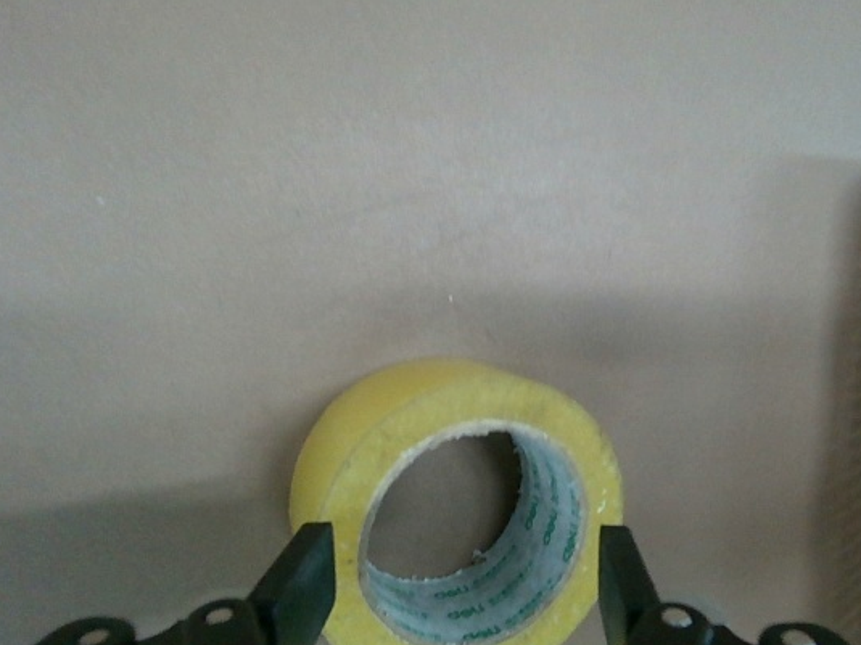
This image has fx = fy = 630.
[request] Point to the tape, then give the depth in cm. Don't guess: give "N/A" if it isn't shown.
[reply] (459,536), 25.1 cm
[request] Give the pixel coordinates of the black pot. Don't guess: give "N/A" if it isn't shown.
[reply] N/A
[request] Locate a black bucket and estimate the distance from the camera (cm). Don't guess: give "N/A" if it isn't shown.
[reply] N/A
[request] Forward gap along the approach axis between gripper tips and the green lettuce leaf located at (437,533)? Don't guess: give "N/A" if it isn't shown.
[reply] N/A
